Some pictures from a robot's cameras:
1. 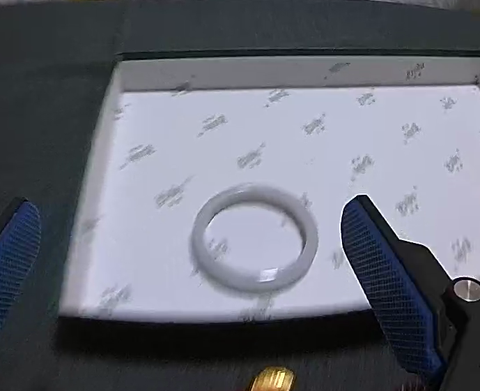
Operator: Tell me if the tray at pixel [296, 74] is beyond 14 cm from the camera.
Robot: yes
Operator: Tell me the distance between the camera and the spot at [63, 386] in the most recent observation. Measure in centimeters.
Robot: The spot at [63, 386] in the most recent observation sits about 18.2 cm away.
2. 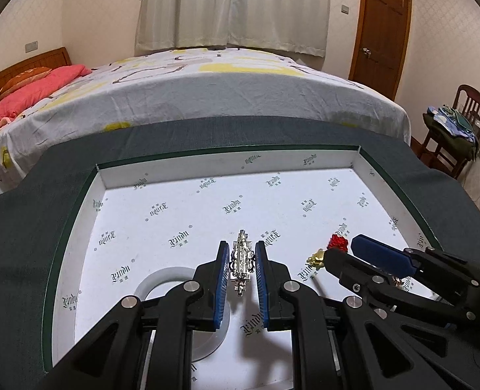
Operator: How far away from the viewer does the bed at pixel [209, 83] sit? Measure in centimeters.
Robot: Close to 38.2 cm.
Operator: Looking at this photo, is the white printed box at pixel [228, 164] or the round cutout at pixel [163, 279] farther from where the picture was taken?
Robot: The white printed box is further.
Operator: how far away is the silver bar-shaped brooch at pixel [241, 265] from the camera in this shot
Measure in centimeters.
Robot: About 11.9 cm from the camera.
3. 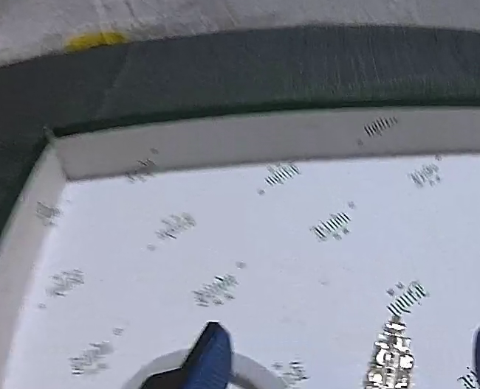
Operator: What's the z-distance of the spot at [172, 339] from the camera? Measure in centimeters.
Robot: Maybe 17.2 cm.
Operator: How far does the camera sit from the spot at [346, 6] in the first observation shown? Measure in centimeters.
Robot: The depth is 48.8 cm.
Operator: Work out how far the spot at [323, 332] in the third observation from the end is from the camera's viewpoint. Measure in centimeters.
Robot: It's roughly 20.1 cm from the lens.
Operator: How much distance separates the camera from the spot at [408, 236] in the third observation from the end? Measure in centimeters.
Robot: Its depth is about 24.9 cm.
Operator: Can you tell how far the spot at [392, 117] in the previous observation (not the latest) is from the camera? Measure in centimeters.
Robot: Roughly 44.6 cm from the viewpoint.
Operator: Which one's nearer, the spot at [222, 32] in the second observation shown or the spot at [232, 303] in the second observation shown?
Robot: That would be the spot at [232, 303] in the second observation shown.
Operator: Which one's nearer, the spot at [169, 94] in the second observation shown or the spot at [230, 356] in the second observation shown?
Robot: The spot at [230, 356] in the second observation shown is in front.
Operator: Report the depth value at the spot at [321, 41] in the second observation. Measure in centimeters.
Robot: Around 135.8 cm.
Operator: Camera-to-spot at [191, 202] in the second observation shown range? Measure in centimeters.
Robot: Somewhere near 19.6 cm.
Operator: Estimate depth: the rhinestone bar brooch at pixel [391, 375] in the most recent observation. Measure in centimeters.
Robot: Somewhere near 14.6 cm.
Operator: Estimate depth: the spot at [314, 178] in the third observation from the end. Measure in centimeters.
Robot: About 27.7 cm.
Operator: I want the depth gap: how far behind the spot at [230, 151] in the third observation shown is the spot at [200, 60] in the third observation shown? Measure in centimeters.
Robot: It's 14.3 cm farther away.
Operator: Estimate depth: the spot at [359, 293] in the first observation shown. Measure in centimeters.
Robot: 22.5 cm from the camera.
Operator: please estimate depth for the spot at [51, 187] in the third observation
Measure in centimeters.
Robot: Approximately 23.3 cm.
